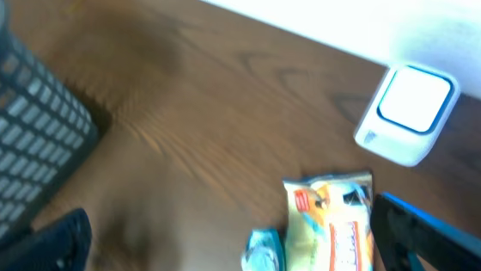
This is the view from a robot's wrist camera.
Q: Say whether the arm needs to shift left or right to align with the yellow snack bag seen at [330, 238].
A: Right
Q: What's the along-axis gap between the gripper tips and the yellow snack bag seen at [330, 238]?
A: 0.197 m
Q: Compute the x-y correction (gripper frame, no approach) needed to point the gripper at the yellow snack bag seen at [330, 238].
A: 0.142 m to the right and 0.221 m down
